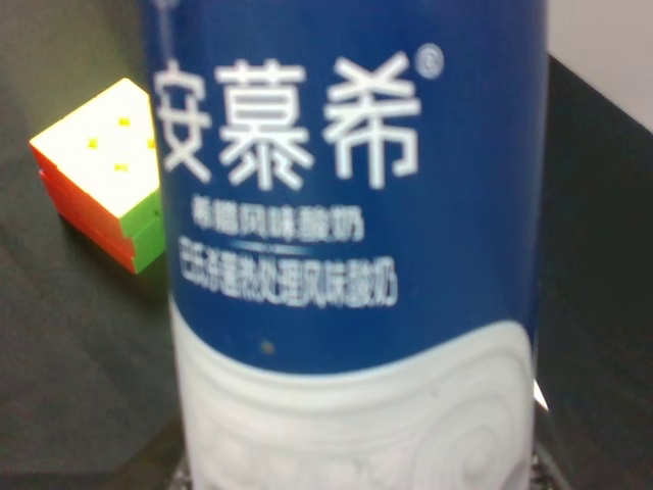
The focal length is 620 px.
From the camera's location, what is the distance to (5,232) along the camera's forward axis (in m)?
0.317

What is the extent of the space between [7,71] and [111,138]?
13.0 centimetres

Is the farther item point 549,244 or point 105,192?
point 549,244

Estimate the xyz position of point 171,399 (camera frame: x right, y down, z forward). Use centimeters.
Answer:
(-7.3, 7.1, 29.0)

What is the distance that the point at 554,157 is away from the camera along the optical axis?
42.4 centimetres

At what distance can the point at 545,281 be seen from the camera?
0.371 meters

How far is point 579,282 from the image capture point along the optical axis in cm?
37.5

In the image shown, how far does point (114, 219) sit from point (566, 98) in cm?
33.7

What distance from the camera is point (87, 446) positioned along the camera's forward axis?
10.77 inches

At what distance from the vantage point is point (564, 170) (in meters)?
0.419

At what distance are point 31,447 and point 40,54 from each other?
0.233 meters

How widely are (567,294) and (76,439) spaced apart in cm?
27.4

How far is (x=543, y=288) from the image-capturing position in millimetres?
368

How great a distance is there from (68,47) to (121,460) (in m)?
0.251

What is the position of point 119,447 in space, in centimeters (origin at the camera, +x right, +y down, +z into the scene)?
(-9.2, 8.9, 27.6)

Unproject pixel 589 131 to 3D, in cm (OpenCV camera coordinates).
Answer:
(18.4, -8.1, 44.4)

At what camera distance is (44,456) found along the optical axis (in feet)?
0.882

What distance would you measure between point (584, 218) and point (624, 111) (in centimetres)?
11.5

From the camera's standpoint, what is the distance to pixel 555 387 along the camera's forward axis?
337 millimetres

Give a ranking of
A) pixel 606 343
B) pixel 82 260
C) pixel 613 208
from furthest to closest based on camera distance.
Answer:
1. pixel 613 208
2. pixel 606 343
3. pixel 82 260

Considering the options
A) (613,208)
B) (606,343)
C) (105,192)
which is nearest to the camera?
(105,192)

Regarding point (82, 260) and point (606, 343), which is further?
point (606, 343)

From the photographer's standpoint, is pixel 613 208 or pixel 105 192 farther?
pixel 613 208
